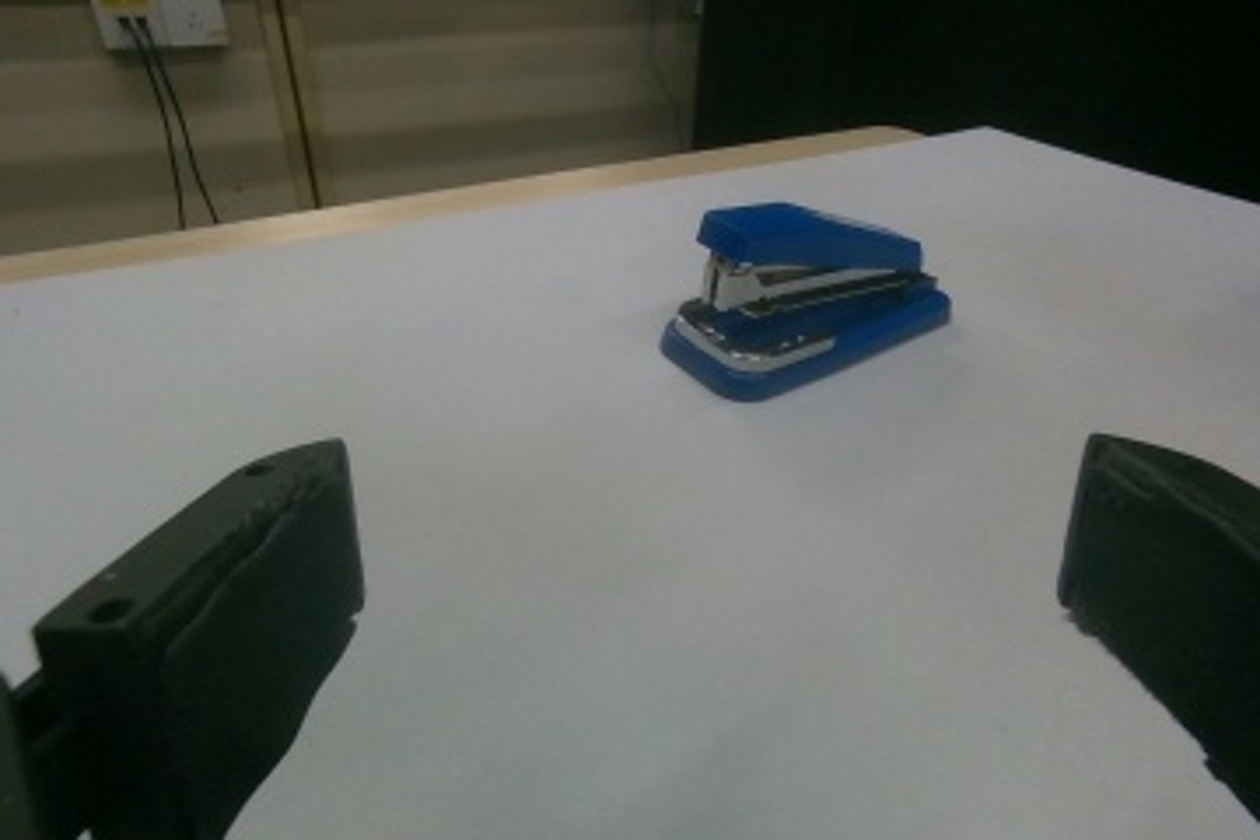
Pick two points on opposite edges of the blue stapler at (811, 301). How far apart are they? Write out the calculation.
Physical size ≈ 6.7 cm
Edges: (789, 387), (834, 218)
Apparent size = √((834 − 789)² + (387 − 218)²) = 175 px
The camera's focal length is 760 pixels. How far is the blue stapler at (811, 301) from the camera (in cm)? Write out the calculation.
Depth = focal length × physical size ÷ apparent size = 760 × 6.7 ÷ 175 = 29.1 cm
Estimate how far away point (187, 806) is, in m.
0.060
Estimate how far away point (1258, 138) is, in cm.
75.2
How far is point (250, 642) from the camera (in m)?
0.068
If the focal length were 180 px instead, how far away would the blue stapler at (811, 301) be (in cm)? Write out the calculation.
Depth = focal length × physical size ÷ apparent size = 180 × 6.7 ÷ 175 = 6.9 cm
